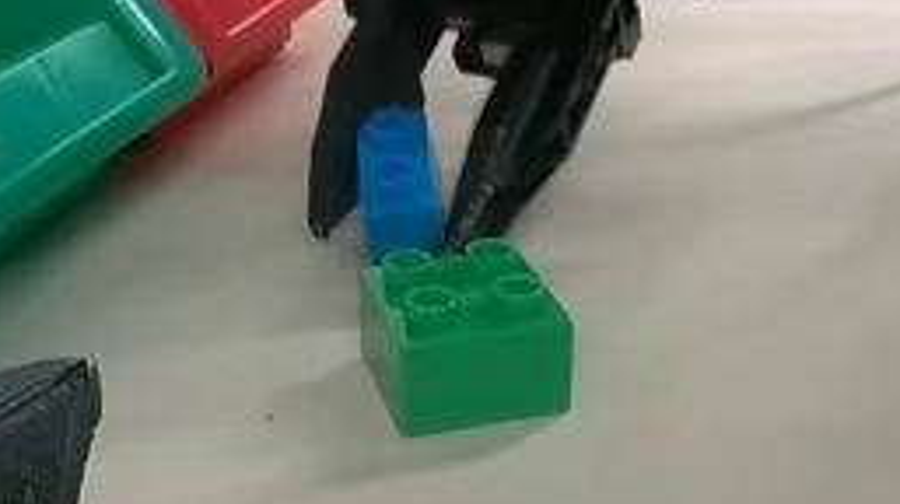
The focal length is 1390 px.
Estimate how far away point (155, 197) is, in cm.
33.6
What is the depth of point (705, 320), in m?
0.280
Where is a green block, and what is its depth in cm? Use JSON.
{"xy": [464, 334], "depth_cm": 24.3}
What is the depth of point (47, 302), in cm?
29.1
